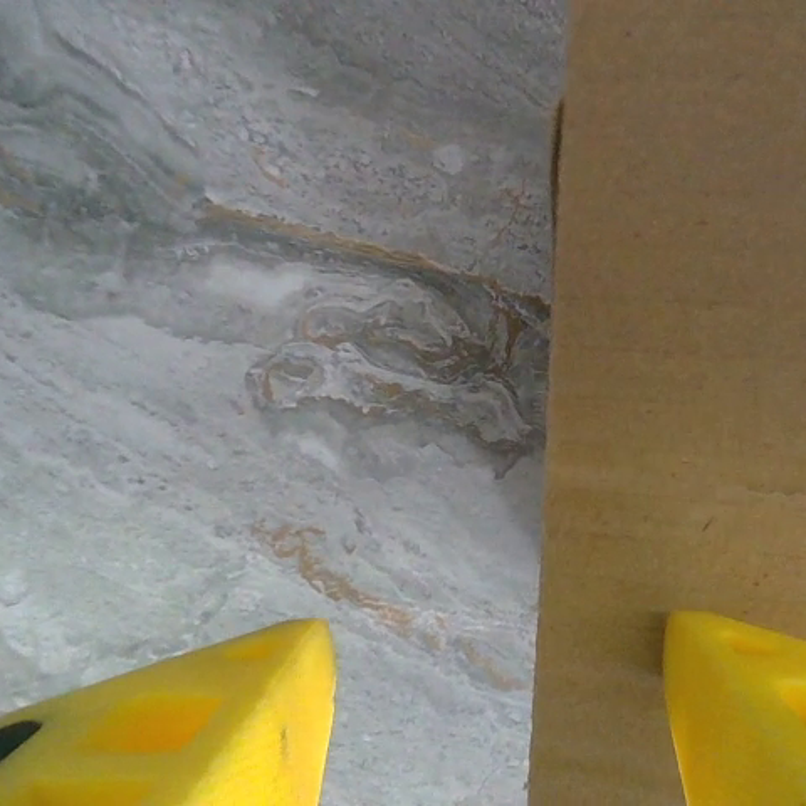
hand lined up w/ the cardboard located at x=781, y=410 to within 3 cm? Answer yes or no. no
